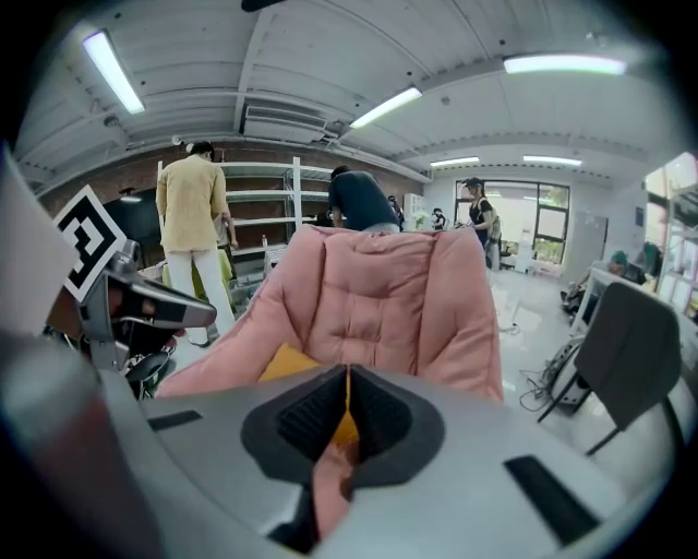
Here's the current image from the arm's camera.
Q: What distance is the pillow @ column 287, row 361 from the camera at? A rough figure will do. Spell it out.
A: Thirty-seven centimetres
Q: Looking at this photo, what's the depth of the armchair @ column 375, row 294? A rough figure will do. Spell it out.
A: Fifty-two centimetres
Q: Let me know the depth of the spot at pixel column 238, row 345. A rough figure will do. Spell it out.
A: Thirty-five centimetres
